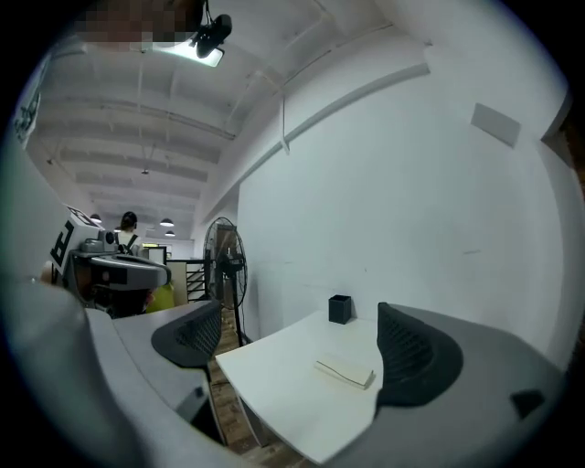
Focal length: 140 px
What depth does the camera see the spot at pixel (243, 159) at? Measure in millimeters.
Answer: Roughly 1820 millimeters.
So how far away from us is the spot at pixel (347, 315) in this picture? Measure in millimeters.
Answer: Roughly 620 millimeters.
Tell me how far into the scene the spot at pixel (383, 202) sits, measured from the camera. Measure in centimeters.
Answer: Roughly 61.7 centimeters.
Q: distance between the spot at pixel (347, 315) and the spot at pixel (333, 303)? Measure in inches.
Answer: Roughly 3.9 inches.
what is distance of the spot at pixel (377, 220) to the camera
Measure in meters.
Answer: Roughly 0.634 meters.
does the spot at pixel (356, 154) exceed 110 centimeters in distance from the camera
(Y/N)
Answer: N.
